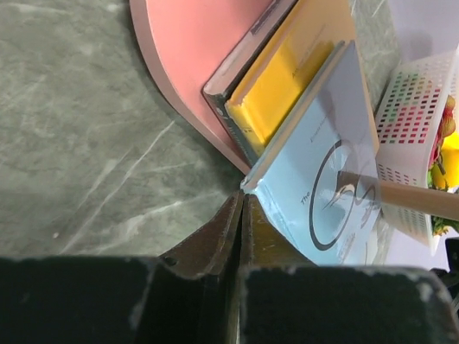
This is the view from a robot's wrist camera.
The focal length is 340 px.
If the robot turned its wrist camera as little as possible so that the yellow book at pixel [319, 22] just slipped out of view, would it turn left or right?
Left.
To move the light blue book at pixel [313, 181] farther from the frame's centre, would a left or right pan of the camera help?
Left.
